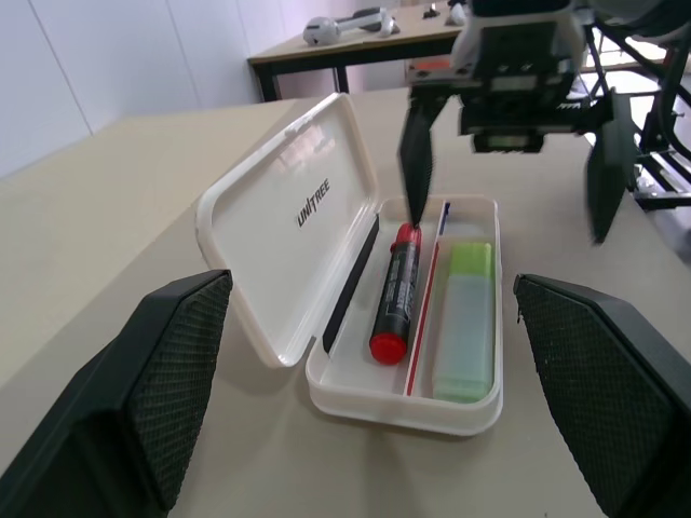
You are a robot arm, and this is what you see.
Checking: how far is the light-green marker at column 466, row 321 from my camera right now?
21.1 centimetres
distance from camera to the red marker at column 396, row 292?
22.9 centimetres
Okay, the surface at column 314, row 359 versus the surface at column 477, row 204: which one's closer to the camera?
the surface at column 314, row 359
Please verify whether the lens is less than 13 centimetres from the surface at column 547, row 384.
yes
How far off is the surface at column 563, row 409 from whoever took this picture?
8.2 centimetres
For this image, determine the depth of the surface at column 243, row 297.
16.9 centimetres
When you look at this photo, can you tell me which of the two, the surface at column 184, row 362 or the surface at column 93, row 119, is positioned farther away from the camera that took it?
the surface at column 93, row 119
